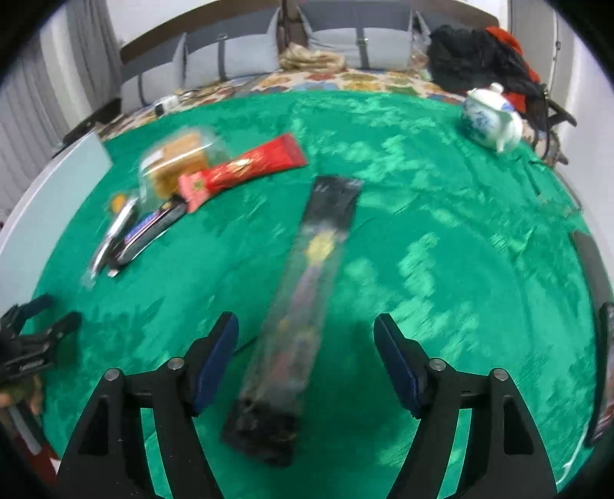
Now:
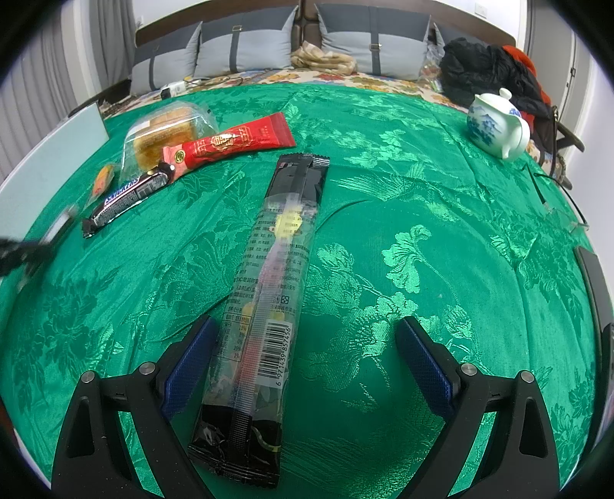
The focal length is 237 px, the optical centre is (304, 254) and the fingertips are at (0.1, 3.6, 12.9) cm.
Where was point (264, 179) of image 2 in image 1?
[285, 202]
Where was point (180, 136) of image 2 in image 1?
[195, 164]
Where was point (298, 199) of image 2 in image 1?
[331, 223]
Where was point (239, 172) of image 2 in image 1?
[260, 196]
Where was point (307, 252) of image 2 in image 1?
[335, 269]
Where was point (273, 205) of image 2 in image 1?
[307, 230]
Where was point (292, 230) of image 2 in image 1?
[325, 252]
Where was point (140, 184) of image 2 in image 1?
[162, 216]
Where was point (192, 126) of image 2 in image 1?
[206, 154]
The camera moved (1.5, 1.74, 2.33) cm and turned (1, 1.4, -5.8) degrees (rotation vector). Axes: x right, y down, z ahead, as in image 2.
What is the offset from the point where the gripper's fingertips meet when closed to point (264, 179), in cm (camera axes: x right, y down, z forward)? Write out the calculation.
In image 1: (285, 202)
Lens distortion: too large to triangulate
Depth by eye ≈ 18.9 cm
Right of the camera ≈ -3.3 cm
Down from the camera ≈ -6.3 cm
From the fingertips = (right, down, depth) - fingertips = (-3.3, -6.3, 18.9) - (0.1, 3.6, 12.9) = (-3.4, -9.9, 6.0) cm
Between the fingers? no
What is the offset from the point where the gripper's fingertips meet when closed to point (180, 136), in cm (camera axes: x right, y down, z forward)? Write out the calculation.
In image 1: (195, 164)
Lens distortion: too large to triangulate
Depth by eye ≈ 19.6 cm
Right of the camera ≈ -12.6 cm
Down from the camera ≈ -12.1 cm
From the fingertips = (right, down, depth) - fingertips = (-12.6, -12.1, 19.6) - (0.1, 3.6, 12.9) = (-12.7, -15.7, 6.7) cm
Between the fingers? no
